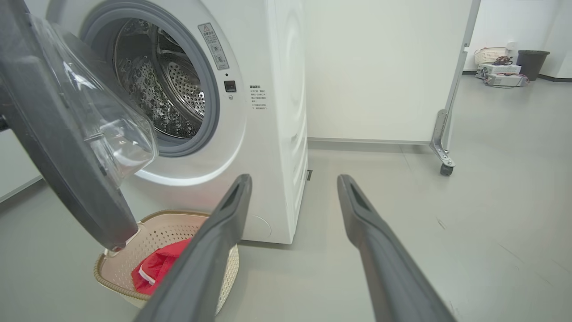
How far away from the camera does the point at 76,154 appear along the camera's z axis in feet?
0.750

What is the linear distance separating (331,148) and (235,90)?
86.5 cm

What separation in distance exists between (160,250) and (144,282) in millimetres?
99

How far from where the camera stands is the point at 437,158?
1017mm

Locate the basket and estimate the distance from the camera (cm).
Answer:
(165, 223), 60.5 cm

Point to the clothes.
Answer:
(156, 269)

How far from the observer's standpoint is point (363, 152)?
1.141 meters

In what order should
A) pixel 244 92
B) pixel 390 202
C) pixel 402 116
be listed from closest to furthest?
1. pixel 244 92
2. pixel 390 202
3. pixel 402 116

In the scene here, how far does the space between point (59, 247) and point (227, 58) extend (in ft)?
2.816

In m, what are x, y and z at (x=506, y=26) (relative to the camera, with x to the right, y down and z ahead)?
(2.815, -1.923, 2.570)

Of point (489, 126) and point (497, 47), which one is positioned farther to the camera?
point (497, 47)

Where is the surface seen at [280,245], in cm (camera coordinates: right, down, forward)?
(-1.3, 20.6, 67.1)

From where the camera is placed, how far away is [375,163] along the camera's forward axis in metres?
1.042

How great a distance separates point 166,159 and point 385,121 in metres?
0.924

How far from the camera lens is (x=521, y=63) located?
2.425m

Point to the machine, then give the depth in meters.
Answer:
(276, 134), 0.444 meters

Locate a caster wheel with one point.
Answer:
[444,168]

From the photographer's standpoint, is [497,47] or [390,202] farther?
[497,47]

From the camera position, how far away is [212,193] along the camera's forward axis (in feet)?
1.845

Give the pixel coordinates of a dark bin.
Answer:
[532, 63]

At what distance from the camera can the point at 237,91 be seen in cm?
42.6

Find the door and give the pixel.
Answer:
[58, 148]

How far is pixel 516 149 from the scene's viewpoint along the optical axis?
101.2 cm
